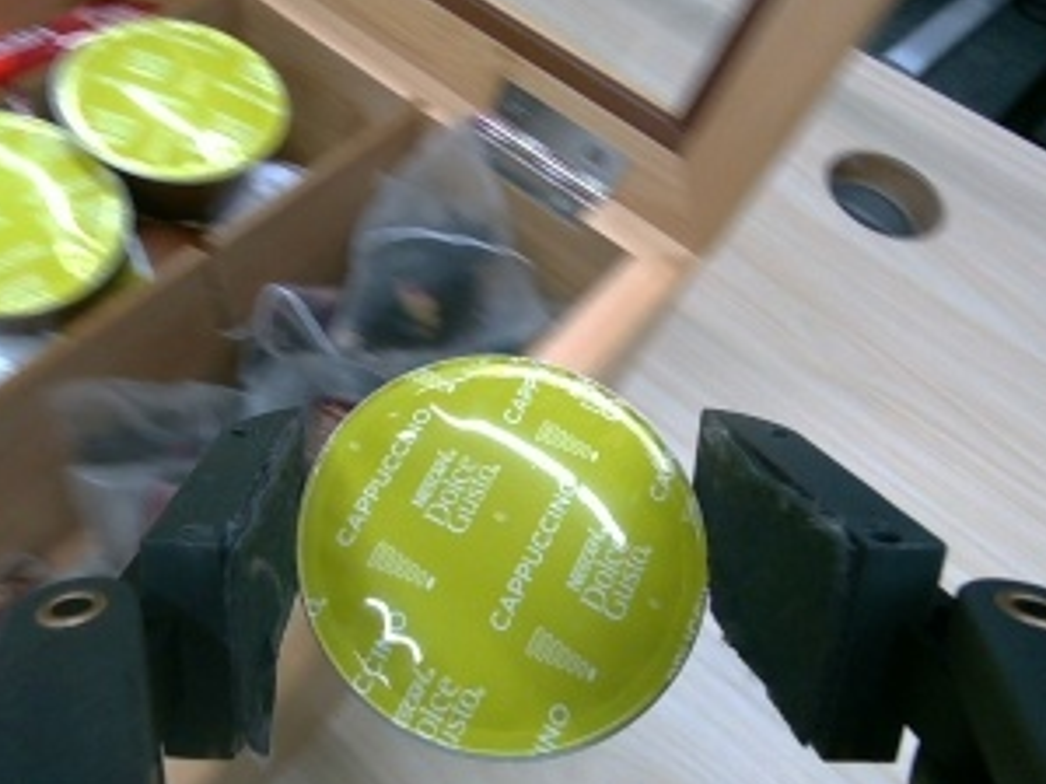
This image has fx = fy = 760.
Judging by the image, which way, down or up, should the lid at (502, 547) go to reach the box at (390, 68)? Up.
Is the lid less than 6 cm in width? Yes.
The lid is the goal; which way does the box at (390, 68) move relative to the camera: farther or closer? Closer.
